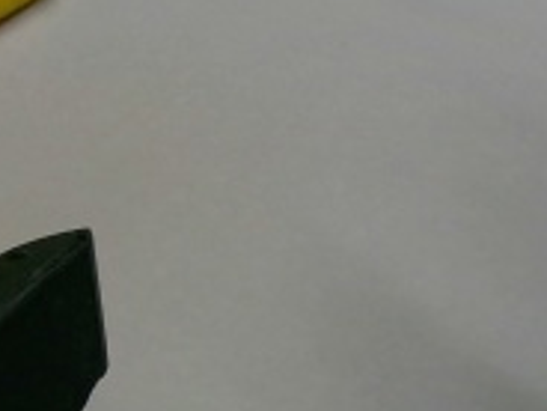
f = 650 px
* **the spot at (111, 183) camera depth:** 22 cm
* **measured distance the spot at (399, 159) to the spot at (298, 129):** 4 cm
* **estimated depth of the spot at (426, 120):** 20 cm
* **the spot at (310, 102) depth value:** 22 cm
* **the spot at (111, 183) distance from the spot at (426, 120):** 10 cm
* **the spot at (304, 239) vs the spot at (328, 7) closest:** the spot at (304, 239)
